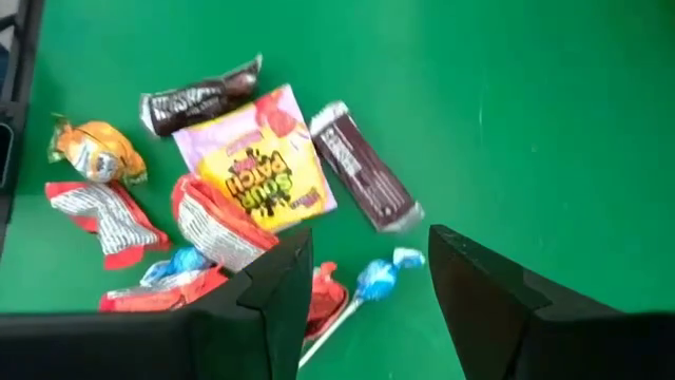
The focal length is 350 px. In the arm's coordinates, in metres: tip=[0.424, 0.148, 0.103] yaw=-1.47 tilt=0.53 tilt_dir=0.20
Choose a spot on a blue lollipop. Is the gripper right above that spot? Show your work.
Blue lollipop: pixel (371, 281)
Where the gripper would land: (363, 248)
Gap right in the image ~ 0.004 m
Gap up in the image ~ -0.019 m
Image right, in the arm's axes = (cos(yaw), sin(yaw)) = (cos(-1.47), sin(-1.47)) = (0.101, -0.995)
Image up, in the arm's axes = (-sin(yaw), cos(yaw)) = (0.995, 0.101)
Move = gap right * image right + gap up * image up = 0.004 * (0.101, -0.995) + (-0.019) * (0.995, 0.101) = (-0.019, -0.006) m
New position = tip + move = (0.424, 0.148) + (-0.019, -0.006) = (0.405, 0.142) m
Length of the move = sqrt((-0.019)**2 + (-0.006)**2) = 0.01992 m
Lined up (within 0.02 m)? 0.01992 < 0.02, so yes
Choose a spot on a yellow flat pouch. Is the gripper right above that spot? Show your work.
Yellow flat pouch: pixel (256, 177)
Where the gripper would land: (363, 248)
Gap right in the image ~ -0.062 m
Gap up in the image ~ 0.040 m
Image right, in the arm's axes = (cos(yaw), sin(yaw)) = (cos(-1.47), sin(-1.47)) = (0.101, -0.995)
Image up, in the arm's axes = (-sin(yaw), cos(yaw)) = (0.995, 0.101)
Move = gap right * image right + gap up * image up = -0.062 * (0.101, -0.995) + 0.040 * (0.995, 0.101) = (0.034, 0.066) m
New position = tip + move = (0.424, 0.148) + (0.034, 0.066) = (0.458, 0.214) m
Length of the move = sqrt(0.034**2 + 0.066**2) = 0.074 m
Lined up (within 0.02 m)? 0.074 >= 0.02, so no
